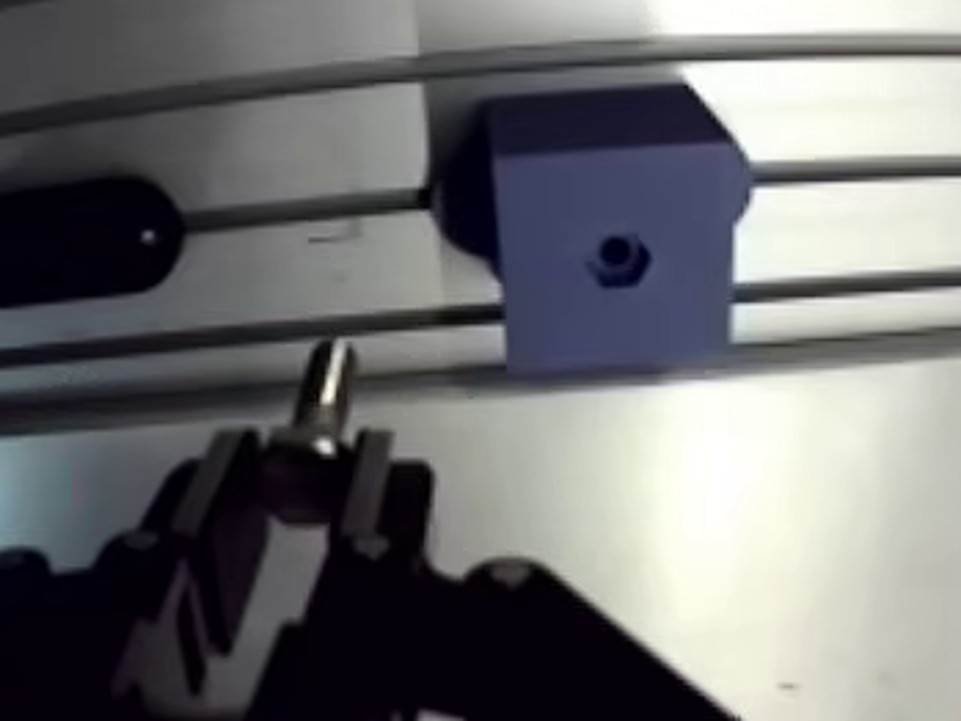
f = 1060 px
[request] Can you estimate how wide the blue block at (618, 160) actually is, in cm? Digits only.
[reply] 7
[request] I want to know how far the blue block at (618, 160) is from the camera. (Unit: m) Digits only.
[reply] 0.31
